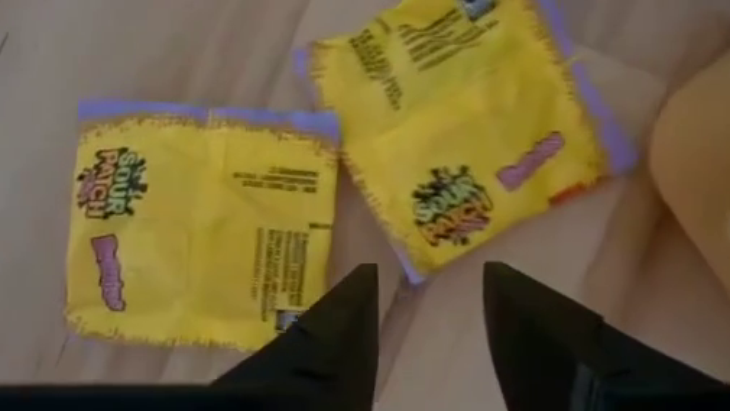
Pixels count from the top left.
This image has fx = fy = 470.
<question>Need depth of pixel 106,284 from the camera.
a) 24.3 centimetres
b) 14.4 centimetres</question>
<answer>b</answer>
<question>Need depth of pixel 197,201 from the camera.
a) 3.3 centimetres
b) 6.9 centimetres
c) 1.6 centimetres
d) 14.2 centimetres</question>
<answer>d</answer>
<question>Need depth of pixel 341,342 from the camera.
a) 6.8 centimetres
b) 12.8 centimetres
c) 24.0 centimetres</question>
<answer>a</answer>
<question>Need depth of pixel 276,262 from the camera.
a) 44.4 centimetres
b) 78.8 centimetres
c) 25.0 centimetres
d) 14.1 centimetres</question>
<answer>d</answer>
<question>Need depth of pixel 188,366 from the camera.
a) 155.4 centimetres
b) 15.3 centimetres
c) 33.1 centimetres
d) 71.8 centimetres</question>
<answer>b</answer>
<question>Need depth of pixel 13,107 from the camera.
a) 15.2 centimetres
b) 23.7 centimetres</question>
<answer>a</answer>
